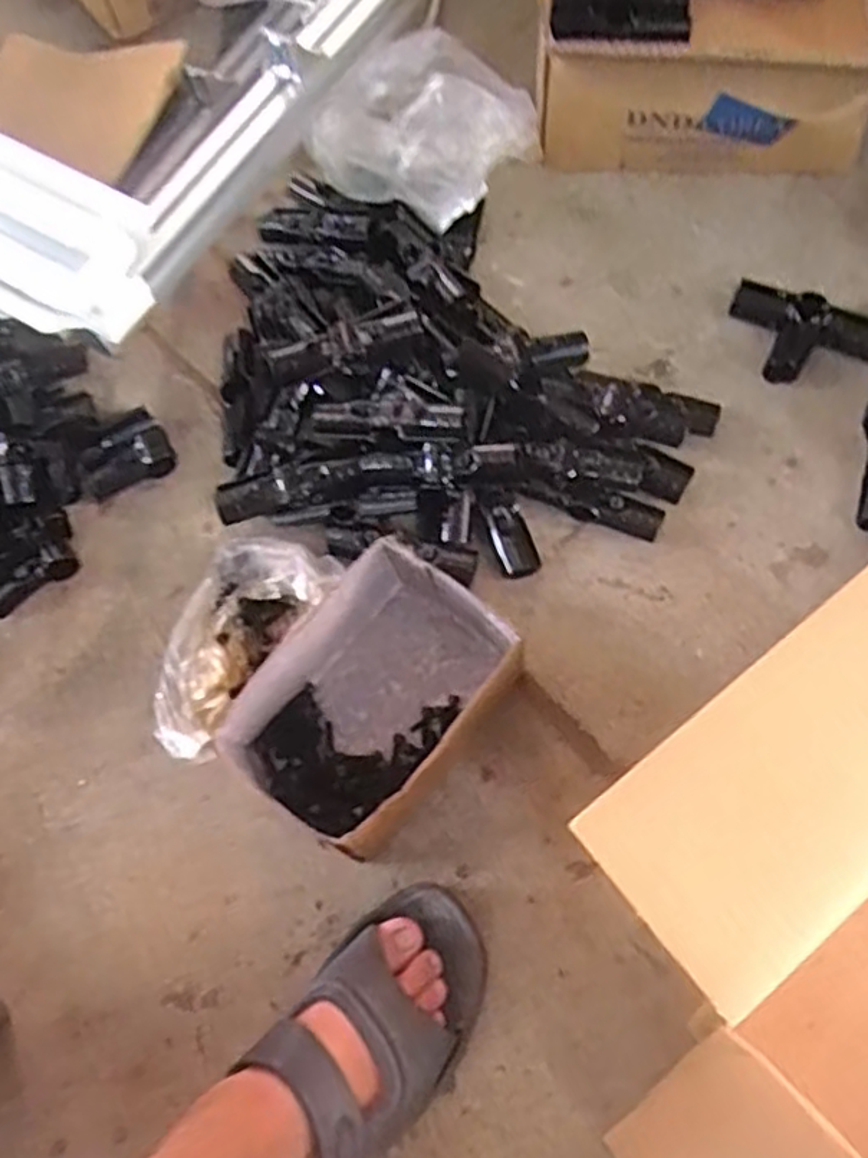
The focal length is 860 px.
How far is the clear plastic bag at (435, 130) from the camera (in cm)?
82.0
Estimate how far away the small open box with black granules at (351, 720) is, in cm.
63.4
